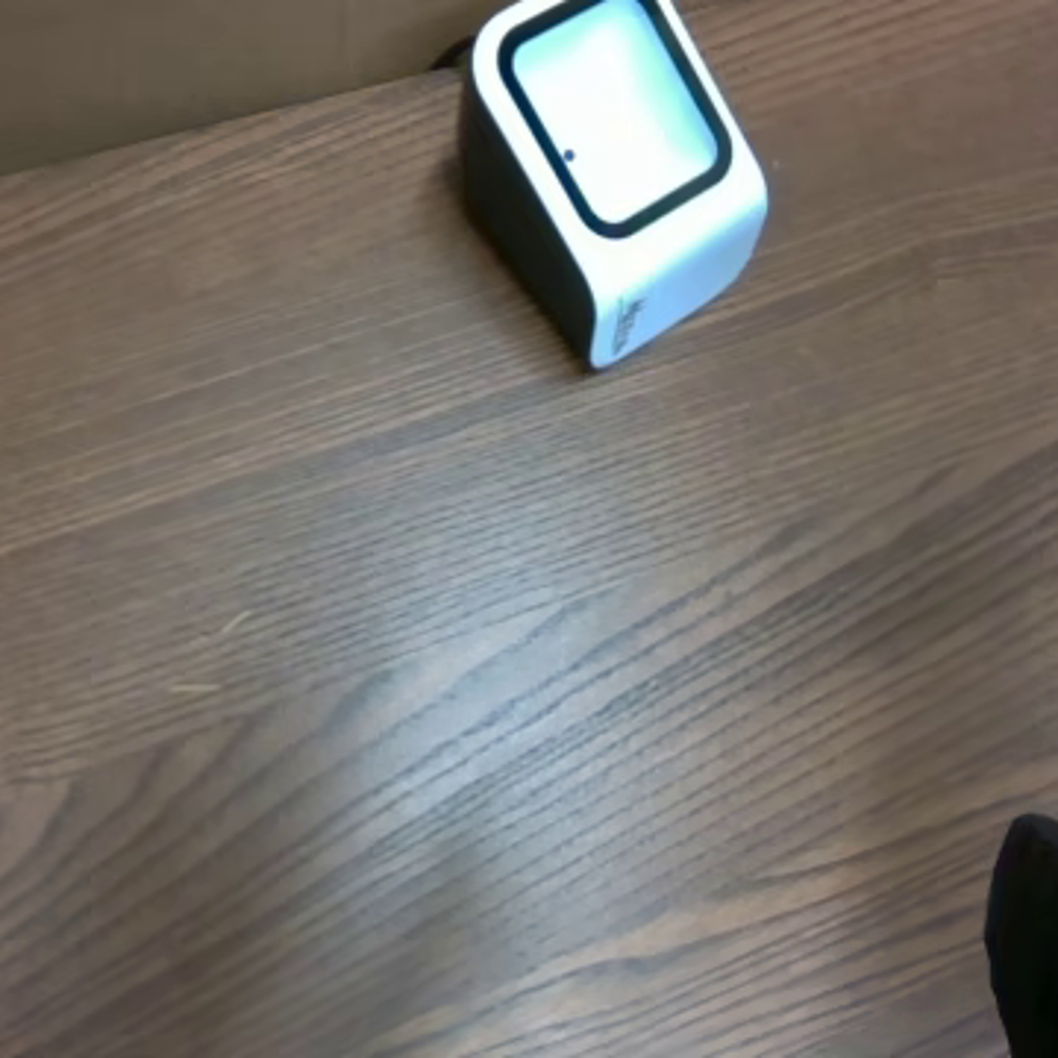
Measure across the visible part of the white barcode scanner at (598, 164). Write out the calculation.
Real size ~ 10.5 cm
Endpoints: (485, 228), (718, 98)
Size in the image = sqrt((718 - 485)**2 + (228 - 98)**2) = 267 px
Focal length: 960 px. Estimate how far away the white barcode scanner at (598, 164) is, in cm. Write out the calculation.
Distance from the camera = focal length * real size / size in the image = 960 * 10.5 / 267 = 37.8 cm
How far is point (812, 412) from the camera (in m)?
0.414
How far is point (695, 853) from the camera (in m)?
0.357
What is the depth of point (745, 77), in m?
0.461
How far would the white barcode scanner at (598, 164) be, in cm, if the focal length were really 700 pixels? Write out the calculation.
Distance from the camera = focal length * real size / size in the image = 700 * 10.5 / 267 = 27.5 cm
